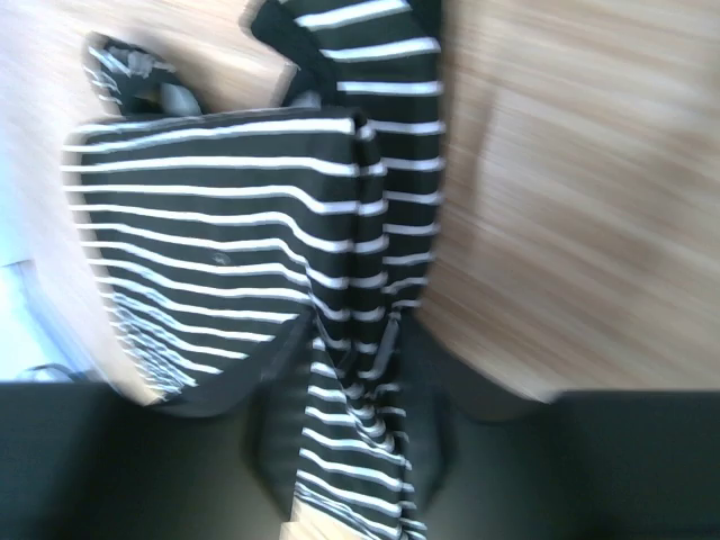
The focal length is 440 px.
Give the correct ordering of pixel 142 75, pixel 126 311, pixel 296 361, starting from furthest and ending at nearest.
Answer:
pixel 126 311, pixel 142 75, pixel 296 361

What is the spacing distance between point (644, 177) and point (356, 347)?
0.278 feet

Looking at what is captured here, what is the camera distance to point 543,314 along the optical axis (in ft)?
0.39

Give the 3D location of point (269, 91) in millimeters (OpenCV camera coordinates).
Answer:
(-33, -64, 157)

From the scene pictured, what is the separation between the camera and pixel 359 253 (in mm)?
119

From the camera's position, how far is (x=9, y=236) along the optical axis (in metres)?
0.51

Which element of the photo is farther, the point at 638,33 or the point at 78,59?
the point at 78,59

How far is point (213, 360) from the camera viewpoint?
0.20 meters

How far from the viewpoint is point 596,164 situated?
0.10m

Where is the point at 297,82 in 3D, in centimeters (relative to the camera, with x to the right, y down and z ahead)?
(-2.0, -5.7, 13.4)

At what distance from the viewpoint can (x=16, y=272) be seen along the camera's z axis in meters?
0.54

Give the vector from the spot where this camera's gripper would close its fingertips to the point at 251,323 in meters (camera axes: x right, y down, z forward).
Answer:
(-0.041, 0.003, 0.024)

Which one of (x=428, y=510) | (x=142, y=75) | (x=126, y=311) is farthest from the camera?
(x=126, y=311)

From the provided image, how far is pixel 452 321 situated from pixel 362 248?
40 millimetres

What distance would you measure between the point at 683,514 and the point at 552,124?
0.297ft

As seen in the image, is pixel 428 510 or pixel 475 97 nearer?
pixel 428 510

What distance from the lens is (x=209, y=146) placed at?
150 millimetres

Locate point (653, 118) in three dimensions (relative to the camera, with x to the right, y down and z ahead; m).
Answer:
(0.060, -0.031, 0.089)

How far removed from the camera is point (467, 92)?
11.2cm

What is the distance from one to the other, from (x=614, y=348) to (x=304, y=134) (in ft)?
0.32

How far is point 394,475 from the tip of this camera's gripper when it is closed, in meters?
0.06

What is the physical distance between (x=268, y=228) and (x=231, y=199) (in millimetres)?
19

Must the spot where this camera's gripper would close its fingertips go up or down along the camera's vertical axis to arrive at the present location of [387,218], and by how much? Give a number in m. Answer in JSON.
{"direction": "up", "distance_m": 0.032}

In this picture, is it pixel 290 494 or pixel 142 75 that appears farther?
pixel 142 75

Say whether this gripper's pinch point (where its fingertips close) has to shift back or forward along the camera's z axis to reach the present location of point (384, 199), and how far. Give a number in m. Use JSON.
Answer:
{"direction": "back", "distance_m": 0.033}

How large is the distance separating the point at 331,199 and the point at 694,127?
7.9 centimetres

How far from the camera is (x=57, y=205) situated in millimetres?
354
